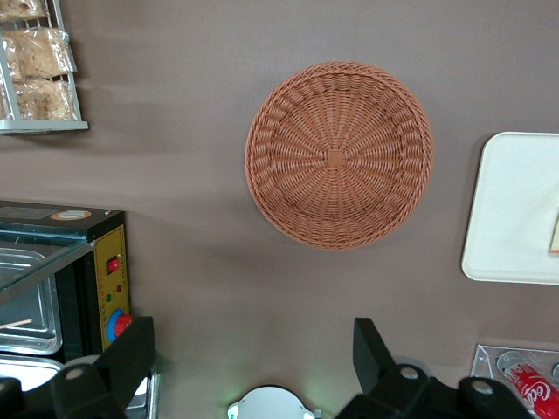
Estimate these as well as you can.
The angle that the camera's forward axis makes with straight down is 15°.
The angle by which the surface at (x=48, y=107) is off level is 14°.
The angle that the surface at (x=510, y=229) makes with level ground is 0°.
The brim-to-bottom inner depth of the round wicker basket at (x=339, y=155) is 4.6 cm.
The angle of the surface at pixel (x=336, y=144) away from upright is 88°.
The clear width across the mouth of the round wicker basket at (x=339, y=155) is 27.5 cm.
